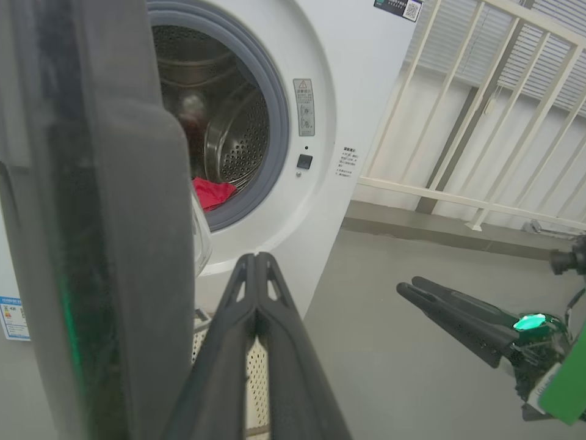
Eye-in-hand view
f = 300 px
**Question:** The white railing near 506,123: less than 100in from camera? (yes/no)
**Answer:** yes

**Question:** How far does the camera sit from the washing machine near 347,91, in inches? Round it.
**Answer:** About 18in from the camera.

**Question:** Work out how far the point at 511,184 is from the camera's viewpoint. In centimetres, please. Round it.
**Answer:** 176cm, roughly.

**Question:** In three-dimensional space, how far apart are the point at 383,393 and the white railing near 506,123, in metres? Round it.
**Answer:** ~1.47m

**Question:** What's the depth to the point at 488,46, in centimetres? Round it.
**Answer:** It's 140cm away.

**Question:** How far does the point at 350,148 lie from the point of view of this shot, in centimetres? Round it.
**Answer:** Somewhere near 49cm.

